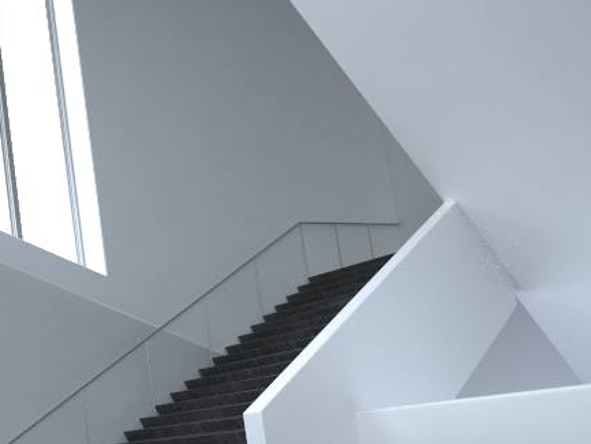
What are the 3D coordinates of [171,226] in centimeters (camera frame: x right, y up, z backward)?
(-218, -7, -2109)

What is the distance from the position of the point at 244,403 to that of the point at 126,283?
404cm

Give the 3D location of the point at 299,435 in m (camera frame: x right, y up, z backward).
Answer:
(0.04, -2.20, -12.54)

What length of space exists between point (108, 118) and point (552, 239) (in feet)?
26.1

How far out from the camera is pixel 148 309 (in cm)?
2027

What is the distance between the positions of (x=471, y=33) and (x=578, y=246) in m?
4.32

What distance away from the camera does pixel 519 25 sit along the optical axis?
1260 centimetres

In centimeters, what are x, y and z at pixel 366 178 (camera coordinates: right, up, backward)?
(150, 93, -2589)

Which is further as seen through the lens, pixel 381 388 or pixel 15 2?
pixel 15 2

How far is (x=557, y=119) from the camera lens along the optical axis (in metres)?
13.8

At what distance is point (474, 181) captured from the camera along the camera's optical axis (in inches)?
642

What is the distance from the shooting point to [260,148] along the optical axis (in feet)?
76.7

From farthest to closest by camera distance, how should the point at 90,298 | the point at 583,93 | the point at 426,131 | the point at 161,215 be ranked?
the point at 161,215
the point at 90,298
the point at 426,131
the point at 583,93

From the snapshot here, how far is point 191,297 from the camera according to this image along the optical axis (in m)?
21.1

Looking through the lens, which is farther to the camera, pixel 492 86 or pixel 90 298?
pixel 90 298

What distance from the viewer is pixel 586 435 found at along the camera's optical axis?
10.8m

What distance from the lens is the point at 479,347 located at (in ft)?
55.4

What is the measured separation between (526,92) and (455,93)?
1.11 metres

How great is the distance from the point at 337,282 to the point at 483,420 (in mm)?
9901

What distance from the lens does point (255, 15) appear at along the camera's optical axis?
24.2m

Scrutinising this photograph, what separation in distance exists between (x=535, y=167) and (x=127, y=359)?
790 centimetres

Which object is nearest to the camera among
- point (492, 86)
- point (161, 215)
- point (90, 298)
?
point (492, 86)

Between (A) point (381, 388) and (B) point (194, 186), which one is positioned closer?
(A) point (381, 388)
